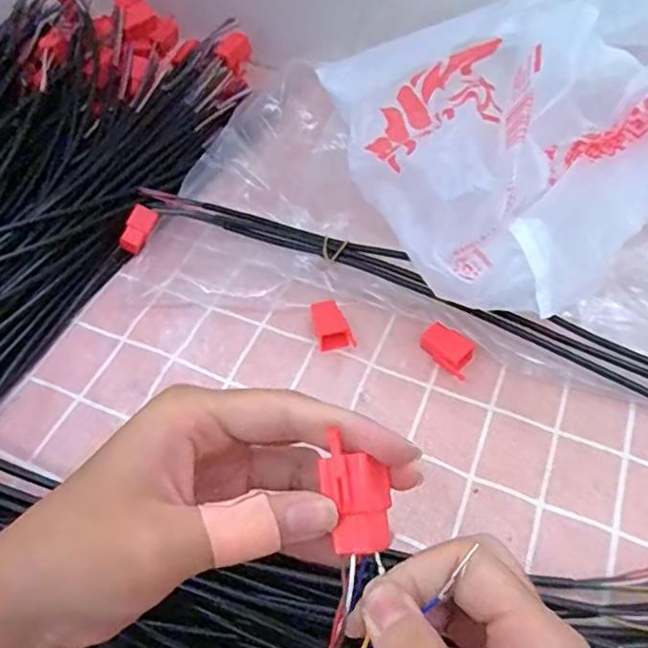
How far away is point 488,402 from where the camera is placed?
14.39 inches

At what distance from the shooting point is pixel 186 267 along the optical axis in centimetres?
42.7

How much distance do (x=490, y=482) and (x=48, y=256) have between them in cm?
32.0

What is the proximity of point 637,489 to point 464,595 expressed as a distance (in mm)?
202

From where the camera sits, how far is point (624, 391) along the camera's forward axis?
366 millimetres

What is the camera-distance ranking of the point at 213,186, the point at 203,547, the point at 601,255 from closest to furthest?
1. the point at 203,547
2. the point at 601,255
3. the point at 213,186

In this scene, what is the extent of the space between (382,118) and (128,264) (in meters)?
0.20

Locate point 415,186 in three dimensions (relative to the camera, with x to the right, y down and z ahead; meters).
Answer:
(0.052, -0.078, 0.339)

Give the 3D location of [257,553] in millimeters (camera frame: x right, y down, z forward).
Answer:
(-20, 70, 182)

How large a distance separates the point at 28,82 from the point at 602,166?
435 millimetres

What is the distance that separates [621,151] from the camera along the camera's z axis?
0.38 m

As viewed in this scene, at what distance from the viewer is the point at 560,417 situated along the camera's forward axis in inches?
14.11

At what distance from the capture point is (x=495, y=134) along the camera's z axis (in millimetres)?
340

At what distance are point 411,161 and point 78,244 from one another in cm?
23.9

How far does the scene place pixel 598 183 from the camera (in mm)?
357

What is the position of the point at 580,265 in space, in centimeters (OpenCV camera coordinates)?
(14.2, -3.2, 32.7)

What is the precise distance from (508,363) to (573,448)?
0.209 ft

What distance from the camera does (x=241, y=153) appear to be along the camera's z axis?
0.48 m

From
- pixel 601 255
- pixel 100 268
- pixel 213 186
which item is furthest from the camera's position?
pixel 213 186

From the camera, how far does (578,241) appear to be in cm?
32.9

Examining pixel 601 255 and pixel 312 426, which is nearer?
pixel 312 426

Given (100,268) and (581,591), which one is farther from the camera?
(100,268)
